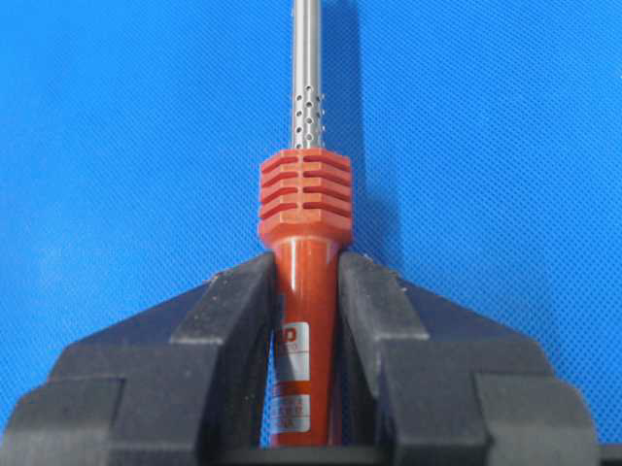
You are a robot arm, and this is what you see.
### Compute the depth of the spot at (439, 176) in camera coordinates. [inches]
about 6.5 in

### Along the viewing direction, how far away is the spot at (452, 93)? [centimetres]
about 17.3 cm

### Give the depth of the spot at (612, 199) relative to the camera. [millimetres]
about 152 mm

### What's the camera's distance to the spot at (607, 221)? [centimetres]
about 15.0 cm

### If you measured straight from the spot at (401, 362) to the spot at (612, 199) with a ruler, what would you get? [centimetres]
about 9.9 cm

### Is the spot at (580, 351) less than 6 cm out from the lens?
no

